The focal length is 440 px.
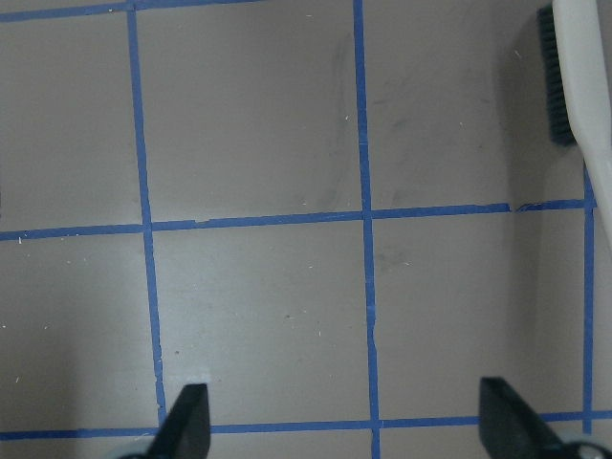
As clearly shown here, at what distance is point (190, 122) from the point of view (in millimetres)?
481

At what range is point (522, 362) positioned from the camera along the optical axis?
0.493 meters

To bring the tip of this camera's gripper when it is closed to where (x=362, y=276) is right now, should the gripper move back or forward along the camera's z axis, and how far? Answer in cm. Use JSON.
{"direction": "forward", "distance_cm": 33.0}

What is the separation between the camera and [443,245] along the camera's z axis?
484 millimetres

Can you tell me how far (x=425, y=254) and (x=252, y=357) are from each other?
0.736ft

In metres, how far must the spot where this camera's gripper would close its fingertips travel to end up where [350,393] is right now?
0.367

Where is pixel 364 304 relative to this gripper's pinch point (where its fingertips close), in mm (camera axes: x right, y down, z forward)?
(52, 24, 333)

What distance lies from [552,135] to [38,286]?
0.590m

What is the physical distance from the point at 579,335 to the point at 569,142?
21.1cm

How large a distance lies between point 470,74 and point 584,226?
0.670 ft

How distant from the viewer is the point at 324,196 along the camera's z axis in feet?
1.588

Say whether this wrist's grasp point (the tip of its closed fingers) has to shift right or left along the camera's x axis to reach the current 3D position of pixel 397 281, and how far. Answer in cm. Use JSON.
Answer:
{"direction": "right", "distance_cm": 8.7}

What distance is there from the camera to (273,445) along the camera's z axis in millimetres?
512

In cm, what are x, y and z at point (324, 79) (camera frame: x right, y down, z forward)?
(1.9, -16.1, 47.2)

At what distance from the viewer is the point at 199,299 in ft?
1.639

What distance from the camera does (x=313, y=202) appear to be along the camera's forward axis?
48.5 centimetres

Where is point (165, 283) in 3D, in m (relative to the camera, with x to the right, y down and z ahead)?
(-0.159, 0.059, 0.499)

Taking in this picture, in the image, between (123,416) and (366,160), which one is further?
(123,416)

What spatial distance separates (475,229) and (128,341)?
40.8 cm

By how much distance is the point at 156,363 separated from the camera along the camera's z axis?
50.8 centimetres

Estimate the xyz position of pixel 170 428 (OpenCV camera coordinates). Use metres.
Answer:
(-0.036, 0.052, 0.116)

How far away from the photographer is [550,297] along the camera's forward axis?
19.08 inches

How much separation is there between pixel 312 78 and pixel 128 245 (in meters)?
0.273

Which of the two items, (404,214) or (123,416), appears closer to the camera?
(404,214)
